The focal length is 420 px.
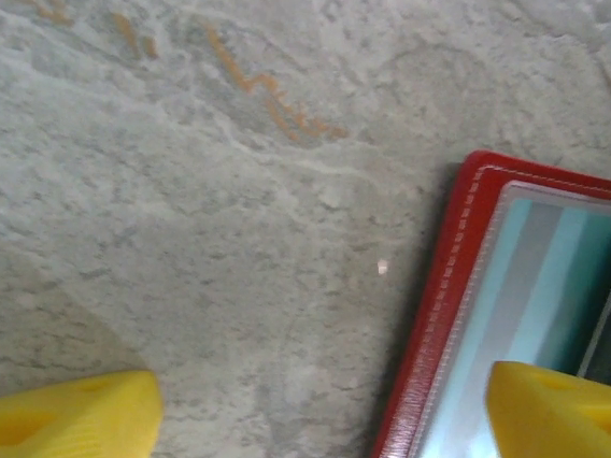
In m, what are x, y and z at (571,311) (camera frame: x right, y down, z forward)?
(0.078, 0.024, 0.120)

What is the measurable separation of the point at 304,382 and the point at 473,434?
5.9cm

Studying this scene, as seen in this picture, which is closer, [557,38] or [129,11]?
[129,11]

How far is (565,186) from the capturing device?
103mm

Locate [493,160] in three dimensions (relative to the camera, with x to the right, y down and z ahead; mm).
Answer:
(42, -15, 94)

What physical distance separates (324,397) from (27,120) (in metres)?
0.090

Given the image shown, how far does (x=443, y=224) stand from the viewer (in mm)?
101

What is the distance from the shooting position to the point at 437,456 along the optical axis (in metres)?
0.123

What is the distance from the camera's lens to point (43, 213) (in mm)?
74

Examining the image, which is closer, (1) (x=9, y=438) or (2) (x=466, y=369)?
(1) (x=9, y=438)

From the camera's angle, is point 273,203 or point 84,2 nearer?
point 84,2

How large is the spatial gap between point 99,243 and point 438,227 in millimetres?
76

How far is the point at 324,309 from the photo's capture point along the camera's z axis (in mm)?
101

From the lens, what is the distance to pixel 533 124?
4.16 inches

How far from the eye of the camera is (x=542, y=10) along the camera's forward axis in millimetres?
96

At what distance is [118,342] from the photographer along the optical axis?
0.086 meters

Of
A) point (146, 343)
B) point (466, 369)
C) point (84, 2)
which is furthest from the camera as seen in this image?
point (466, 369)

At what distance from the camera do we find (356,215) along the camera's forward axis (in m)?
0.096

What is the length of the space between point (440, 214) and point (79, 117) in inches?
3.17

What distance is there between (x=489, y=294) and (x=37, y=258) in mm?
101

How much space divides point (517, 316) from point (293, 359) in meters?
0.063

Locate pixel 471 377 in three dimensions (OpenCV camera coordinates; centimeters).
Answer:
(4.6, 4.2, 11.7)

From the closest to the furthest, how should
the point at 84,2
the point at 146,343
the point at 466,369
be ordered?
the point at 84,2 < the point at 146,343 < the point at 466,369
